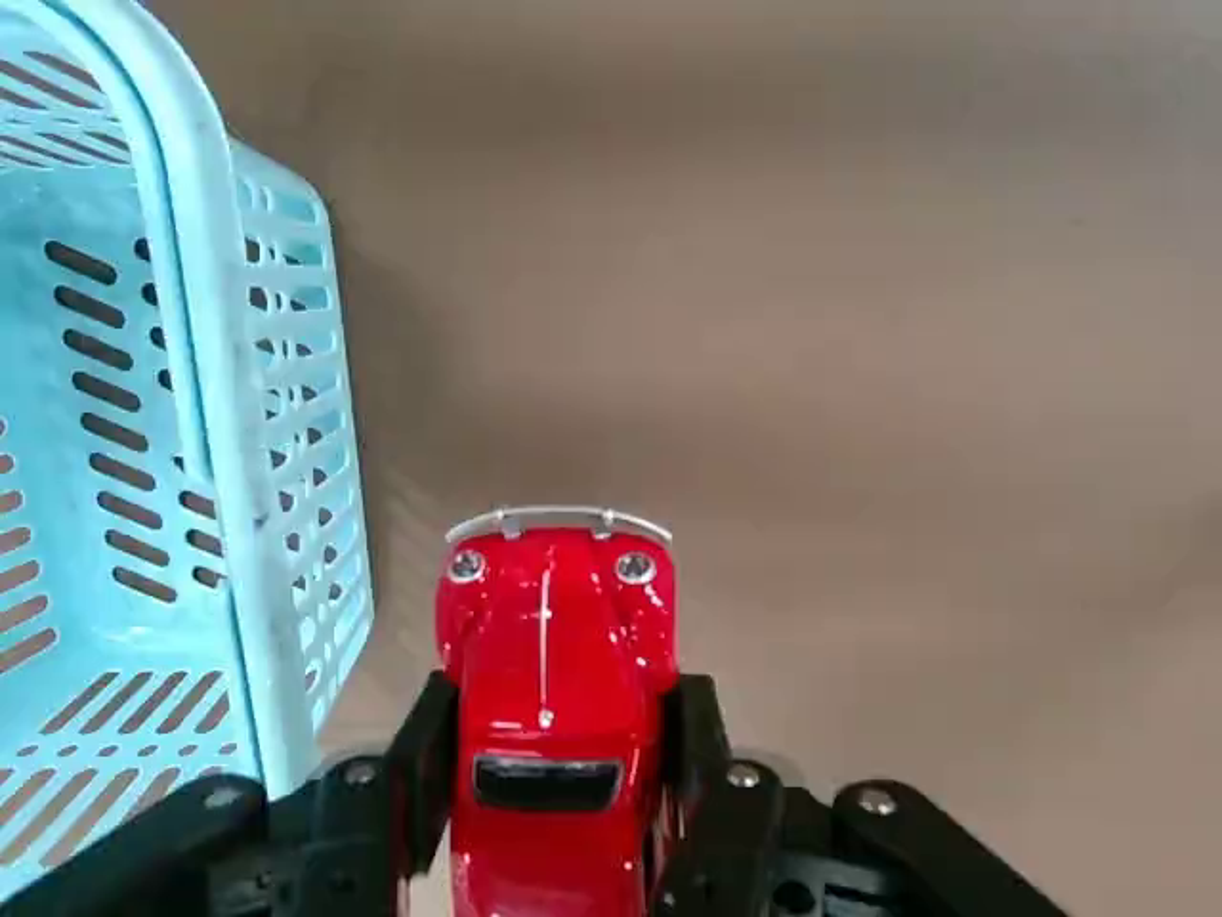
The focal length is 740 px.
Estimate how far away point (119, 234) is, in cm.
36.7
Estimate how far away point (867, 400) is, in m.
0.385
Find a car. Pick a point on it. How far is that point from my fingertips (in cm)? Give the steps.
Where the fingertips would meet: pixel (575, 709), depth ≈ 15.6 cm
Car: pixel (556, 661), depth ≈ 12.7 cm
Forward = object depth − fingertip depth = 12.7 − 15.6 = -2.9 cm
Right of the fingertips ≈ -0.2 cm
Down from the fingertips ≈ -1.8 cm
Distance = √(forward² + right² + down²) = √((-2.9)² + (-0.2)² + (-1.8)²) = 3.4 cm
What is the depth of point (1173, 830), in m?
0.446
